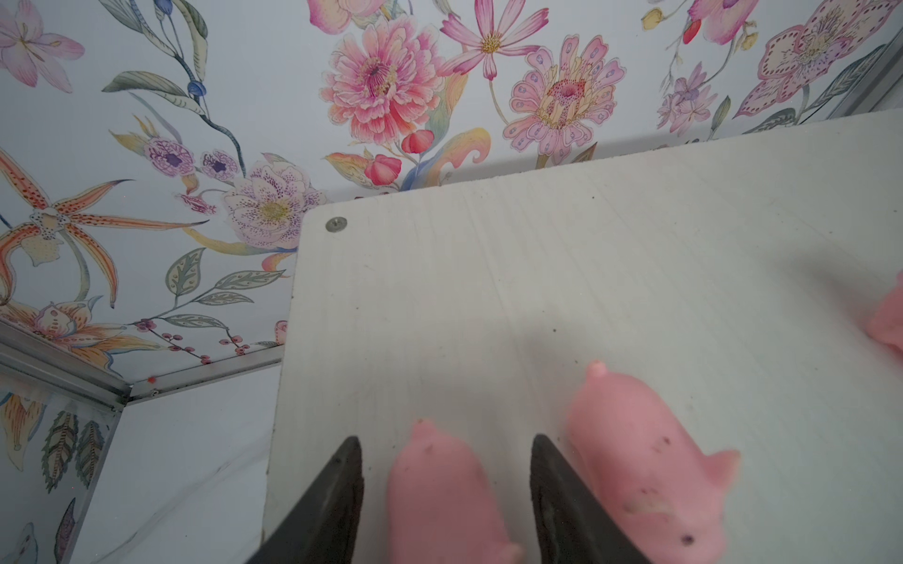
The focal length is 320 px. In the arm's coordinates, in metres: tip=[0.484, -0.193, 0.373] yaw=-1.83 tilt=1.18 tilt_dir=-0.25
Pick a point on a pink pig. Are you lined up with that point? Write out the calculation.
Pink pig: pixel (439, 498)
Going straight down, the gripper lands at: (444, 456)
Error right in the picture ≈ -0.001 m
Error up in the picture ≈ -0.012 m
Picture right, in the arm's axes = (cos(yaw), sin(yaw)) = (cos(-1.83), sin(-1.83)) = (-0.256, -0.967)
Picture up, in the arm's axes = (-sin(yaw), cos(yaw)) = (0.967, -0.256)
Move = error right × picture right + error up × picture up = -0.001 × (-0.256, -0.967) + (-0.012) × (0.967, -0.256) = (-0.011, 0.004) m
New position = tip + move = (0.484, -0.193) + (-0.011, 0.004) = (0.473, -0.189) m
Distance to move = √((-0.011)² + 0.004²) = 0.012 m
Lined up (within 0.02 m)? 0.012 < 0.02, so yes
